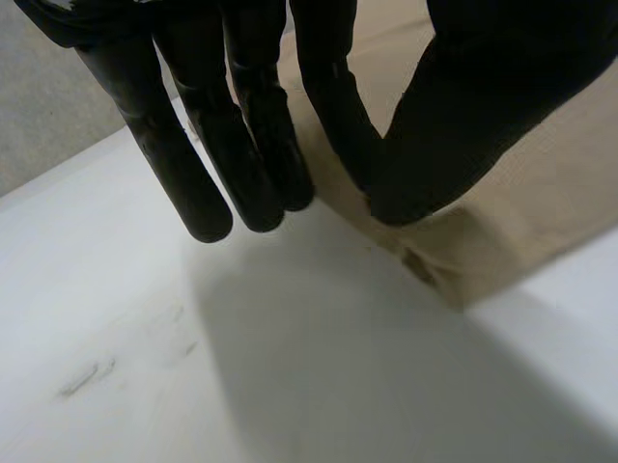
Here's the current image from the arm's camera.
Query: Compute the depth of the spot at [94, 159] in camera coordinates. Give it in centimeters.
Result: 55.2
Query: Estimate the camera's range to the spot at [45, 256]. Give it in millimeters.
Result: 369
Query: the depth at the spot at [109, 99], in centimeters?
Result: 60.0
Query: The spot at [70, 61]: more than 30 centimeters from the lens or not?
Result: Yes
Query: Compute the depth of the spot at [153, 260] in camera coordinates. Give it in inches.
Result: 11.6
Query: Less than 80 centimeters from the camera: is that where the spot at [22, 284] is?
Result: Yes
